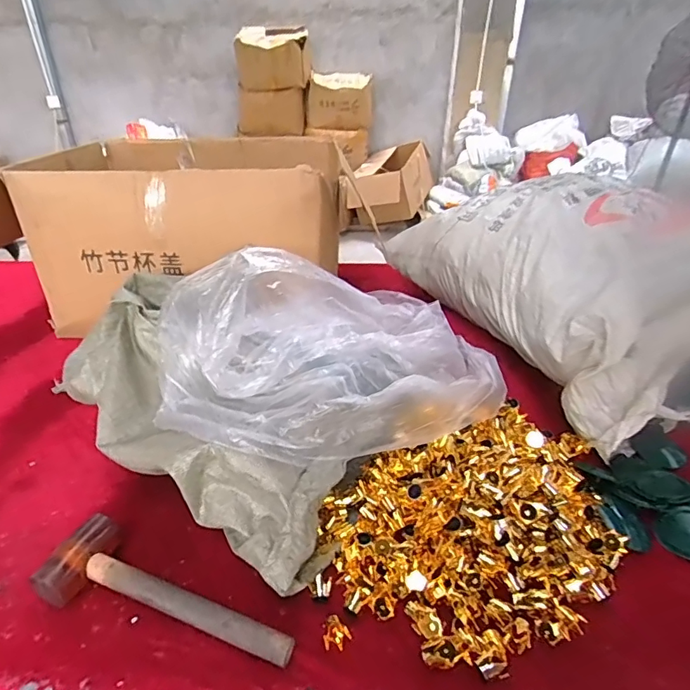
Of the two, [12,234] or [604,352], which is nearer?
[604,352]

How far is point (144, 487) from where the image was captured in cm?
69.8

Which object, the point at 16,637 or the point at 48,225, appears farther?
the point at 48,225

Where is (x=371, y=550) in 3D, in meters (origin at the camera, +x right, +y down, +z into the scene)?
(0.033, 0.258, 0.592)

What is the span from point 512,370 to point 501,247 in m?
0.261

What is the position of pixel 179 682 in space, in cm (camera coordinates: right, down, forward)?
(-16.9, 34.6, 47.2)

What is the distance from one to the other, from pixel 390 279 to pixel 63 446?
3.015ft

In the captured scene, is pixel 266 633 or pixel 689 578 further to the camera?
pixel 689 578

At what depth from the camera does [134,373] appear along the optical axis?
2.667ft

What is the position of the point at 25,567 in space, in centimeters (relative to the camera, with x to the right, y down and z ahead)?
(-41.3, 28.8, 59.1)

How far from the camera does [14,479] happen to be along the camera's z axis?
2.390 ft

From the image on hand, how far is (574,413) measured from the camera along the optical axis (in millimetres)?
772

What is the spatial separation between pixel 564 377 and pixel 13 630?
2.763 ft

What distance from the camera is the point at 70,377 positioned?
2.817ft

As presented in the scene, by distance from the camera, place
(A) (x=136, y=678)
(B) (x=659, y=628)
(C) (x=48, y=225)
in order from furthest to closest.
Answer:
1. (C) (x=48, y=225)
2. (B) (x=659, y=628)
3. (A) (x=136, y=678)

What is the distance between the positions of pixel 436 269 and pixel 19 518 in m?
0.966

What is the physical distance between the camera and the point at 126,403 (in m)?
0.758

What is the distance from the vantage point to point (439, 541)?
1.949ft

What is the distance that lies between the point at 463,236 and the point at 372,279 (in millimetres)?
367

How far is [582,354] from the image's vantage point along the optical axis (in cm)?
74.9

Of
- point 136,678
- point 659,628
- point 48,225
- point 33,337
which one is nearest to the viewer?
point 136,678

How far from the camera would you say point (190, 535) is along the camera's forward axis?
2.061ft

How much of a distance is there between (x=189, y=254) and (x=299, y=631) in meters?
0.753
